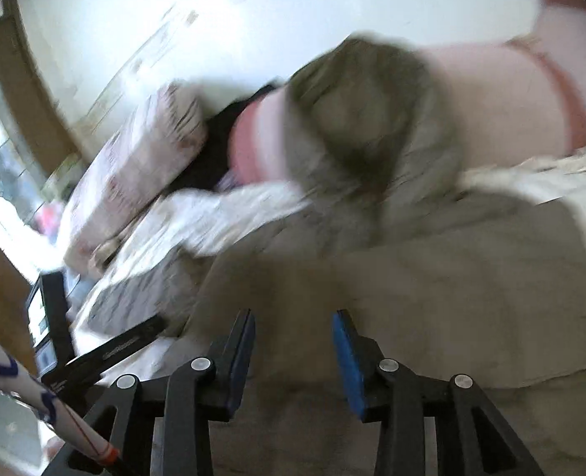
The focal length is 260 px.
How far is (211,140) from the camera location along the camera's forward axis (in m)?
0.59

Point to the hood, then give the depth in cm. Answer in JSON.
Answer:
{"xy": [372, 128], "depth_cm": 34.1}

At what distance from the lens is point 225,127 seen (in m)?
0.59

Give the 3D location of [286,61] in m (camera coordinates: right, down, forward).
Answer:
(-0.019, -0.484, 0.583)

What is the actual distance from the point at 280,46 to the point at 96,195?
657mm

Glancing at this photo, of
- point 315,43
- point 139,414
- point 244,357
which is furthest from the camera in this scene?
point 315,43

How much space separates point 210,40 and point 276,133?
46.0 cm

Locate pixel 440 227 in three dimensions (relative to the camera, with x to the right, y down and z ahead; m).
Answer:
(0.169, -0.013, 0.260)

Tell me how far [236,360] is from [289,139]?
0.33m

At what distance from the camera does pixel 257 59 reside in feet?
1.94

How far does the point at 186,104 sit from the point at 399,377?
2.195 feet

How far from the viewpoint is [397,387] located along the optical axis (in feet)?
0.20

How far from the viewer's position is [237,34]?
1.785 ft

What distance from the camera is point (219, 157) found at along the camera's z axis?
1.966 feet

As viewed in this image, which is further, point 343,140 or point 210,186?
point 210,186

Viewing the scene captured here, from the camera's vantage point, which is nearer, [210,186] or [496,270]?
[496,270]

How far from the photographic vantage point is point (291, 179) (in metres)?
0.39

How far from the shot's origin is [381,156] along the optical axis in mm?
363
